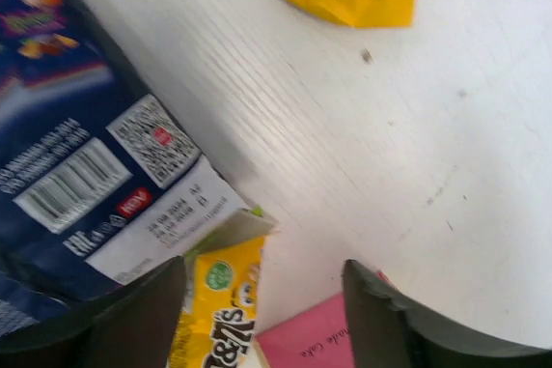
- the yellow packet at <213, 339> approach-axis distance ahead of gripper (cm): 1.2
- the yellow packet at <213, 339> left or right of hand: left
